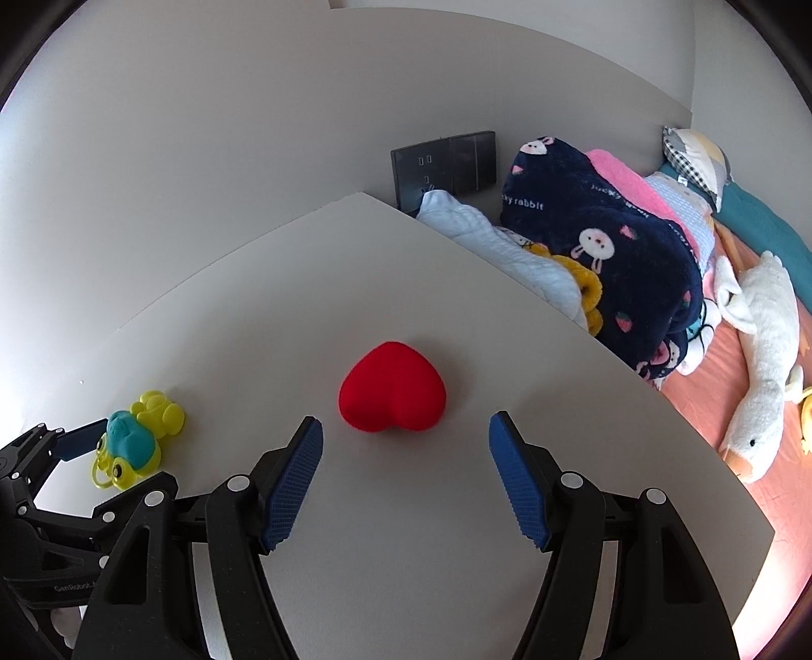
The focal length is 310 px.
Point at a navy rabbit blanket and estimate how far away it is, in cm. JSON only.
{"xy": [556, 200], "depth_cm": 31.5}
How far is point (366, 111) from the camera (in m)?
0.255
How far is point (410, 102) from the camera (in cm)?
27.2
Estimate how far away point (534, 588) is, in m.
0.090
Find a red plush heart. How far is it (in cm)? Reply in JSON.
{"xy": [393, 388], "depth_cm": 13.3}
